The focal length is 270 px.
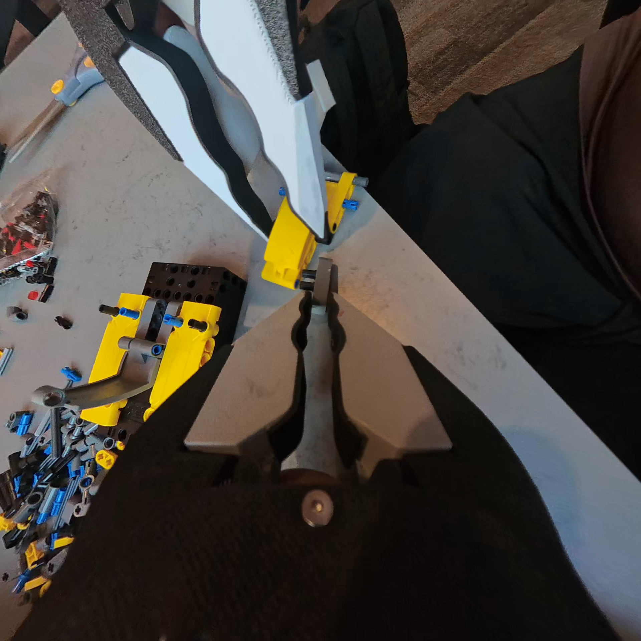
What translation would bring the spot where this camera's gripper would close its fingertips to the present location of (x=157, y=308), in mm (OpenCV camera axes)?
(-92, 8, 0)

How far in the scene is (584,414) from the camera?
0.207 m

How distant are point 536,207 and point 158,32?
26.9 cm

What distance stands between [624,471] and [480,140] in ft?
0.845

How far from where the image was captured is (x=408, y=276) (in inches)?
5.70

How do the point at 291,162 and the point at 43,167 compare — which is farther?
the point at 43,167

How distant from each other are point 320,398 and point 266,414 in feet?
0.250

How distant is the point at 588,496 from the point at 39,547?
294mm

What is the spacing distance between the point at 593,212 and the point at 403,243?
0.557 feet

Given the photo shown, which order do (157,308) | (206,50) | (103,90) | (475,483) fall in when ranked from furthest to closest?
(103,90) → (157,308) → (206,50) → (475,483)

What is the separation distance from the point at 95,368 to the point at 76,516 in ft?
0.317

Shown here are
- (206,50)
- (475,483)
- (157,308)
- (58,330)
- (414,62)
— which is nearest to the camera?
(475,483)

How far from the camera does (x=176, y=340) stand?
0.463 ft

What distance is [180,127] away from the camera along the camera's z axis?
0.124 m

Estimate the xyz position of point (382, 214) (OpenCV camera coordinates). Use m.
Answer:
(0.036, -0.062, 0.158)

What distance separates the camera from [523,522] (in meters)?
0.051

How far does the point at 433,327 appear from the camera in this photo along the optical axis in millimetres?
135

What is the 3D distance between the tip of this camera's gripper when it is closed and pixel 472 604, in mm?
128

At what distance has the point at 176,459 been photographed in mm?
61

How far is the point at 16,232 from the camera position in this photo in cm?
25.4

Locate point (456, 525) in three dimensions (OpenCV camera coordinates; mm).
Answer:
(24, 36, 48)

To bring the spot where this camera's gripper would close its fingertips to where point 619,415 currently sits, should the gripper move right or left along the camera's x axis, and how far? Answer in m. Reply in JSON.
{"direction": "right", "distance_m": 0.219}

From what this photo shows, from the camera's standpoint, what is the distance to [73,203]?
25.5 centimetres

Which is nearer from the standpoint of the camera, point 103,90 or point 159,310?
point 159,310

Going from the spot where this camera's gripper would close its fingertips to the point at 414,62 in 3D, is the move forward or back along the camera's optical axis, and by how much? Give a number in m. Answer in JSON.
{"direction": "forward", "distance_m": 0.848}

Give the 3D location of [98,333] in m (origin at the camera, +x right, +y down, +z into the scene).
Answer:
(-0.169, 0.010, 0.205)
